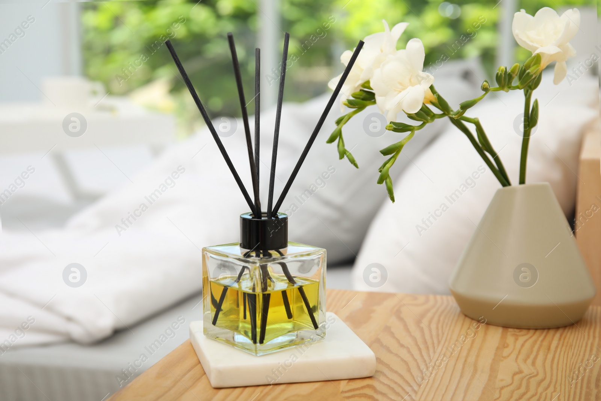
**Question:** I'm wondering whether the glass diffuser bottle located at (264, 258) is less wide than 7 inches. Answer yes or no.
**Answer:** Yes.

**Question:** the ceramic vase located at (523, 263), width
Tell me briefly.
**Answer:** 4.2 inches, roughly.

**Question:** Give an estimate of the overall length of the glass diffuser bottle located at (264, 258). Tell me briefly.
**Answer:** About 7.9 inches, I think.

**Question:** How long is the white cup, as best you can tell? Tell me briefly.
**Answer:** Looks like 5.2 inches.

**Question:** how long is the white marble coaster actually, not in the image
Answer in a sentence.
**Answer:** My estimate is 4.5 inches.

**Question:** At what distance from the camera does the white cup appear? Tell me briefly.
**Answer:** Roughly 65.4 inches from the viewpoint.

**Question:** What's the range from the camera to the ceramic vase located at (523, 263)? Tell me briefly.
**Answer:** 23.8 inches from the camera.

